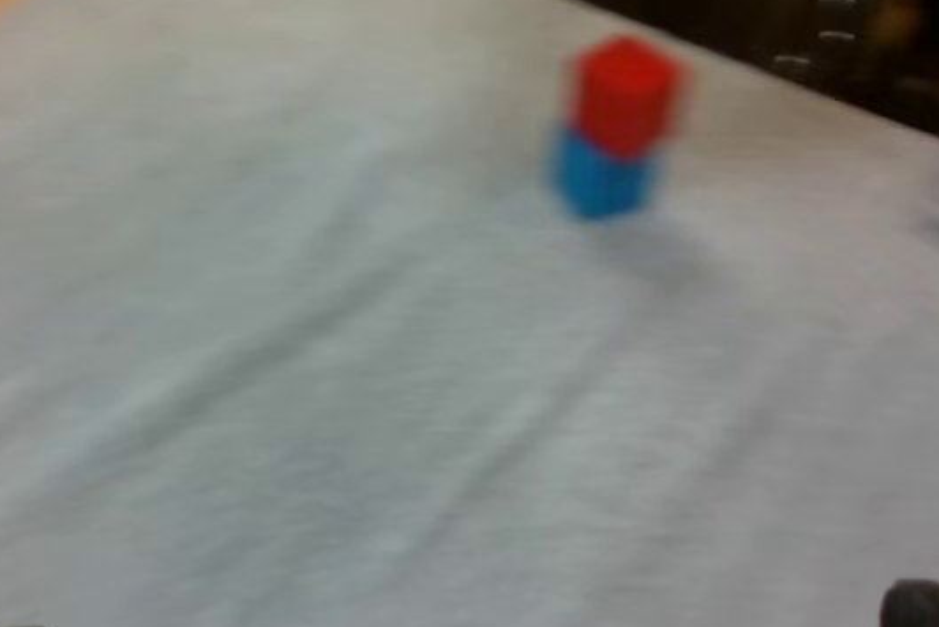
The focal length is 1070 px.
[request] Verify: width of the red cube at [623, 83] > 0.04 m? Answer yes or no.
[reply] yes
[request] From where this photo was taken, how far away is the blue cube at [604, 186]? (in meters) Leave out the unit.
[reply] 0.542
